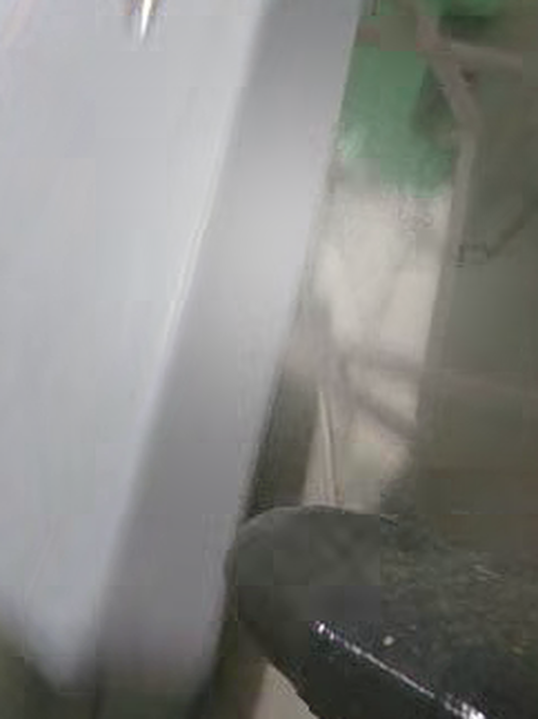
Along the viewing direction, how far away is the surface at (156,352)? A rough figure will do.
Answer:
0.29 m
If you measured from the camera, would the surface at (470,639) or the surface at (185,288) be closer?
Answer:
The surface at (470,639)
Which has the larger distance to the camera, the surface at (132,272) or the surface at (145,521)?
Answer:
The surface at (132,272)
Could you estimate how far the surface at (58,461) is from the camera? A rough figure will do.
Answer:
0.33 m
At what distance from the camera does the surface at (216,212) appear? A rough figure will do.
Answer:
0.29 m
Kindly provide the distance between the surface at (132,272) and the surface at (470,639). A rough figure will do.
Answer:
0.27 m
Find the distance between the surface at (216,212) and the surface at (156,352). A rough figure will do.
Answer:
0.05 m
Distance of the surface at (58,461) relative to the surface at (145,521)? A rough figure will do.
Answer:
0.08 m
